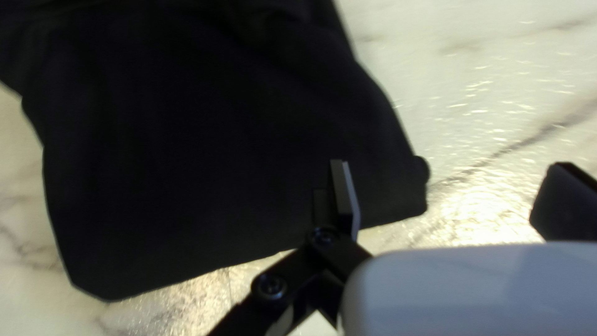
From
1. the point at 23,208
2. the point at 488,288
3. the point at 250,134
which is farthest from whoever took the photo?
the point at 23,208

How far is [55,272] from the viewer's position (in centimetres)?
28.4

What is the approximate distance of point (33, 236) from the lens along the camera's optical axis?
283 mm

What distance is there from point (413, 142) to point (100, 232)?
0.237m

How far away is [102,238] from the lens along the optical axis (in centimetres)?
23.0

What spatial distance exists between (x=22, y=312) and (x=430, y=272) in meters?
0.357

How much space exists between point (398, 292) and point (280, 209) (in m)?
0.154

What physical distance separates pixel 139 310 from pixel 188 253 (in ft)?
0.325

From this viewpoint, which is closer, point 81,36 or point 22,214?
point 81,36

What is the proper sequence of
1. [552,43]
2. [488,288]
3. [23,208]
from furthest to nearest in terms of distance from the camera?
[23,208] → [552,43] → [488,288]

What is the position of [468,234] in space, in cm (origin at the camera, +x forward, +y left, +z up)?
(26.3, -13.1, -4.5)

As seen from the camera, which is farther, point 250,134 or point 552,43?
point 552,43

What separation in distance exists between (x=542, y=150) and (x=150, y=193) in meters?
0.289

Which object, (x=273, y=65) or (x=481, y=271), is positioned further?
(x=273, y=65)

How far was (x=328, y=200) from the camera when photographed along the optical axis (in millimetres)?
126

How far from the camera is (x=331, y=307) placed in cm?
10.5

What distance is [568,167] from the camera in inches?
5.16

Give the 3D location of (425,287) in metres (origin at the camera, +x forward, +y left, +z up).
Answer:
(0.068, -0.025, -0.023)

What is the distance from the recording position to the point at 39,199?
0.920ft

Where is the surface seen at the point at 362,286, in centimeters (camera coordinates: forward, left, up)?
(7.1, -1.3, -2.3)

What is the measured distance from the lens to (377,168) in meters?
0.215

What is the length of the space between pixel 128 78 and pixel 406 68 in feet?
0.669

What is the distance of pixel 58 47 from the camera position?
0.240 m
